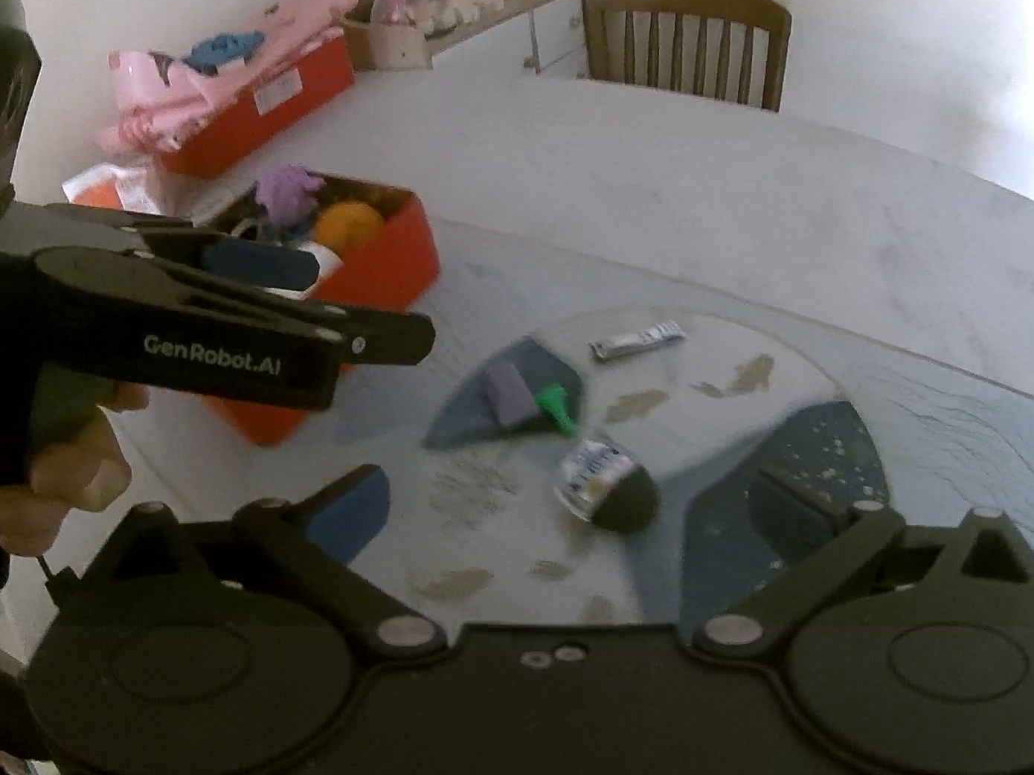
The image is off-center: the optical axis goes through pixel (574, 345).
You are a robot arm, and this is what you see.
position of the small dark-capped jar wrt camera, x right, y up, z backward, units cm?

1.3, -6.5, -24.6

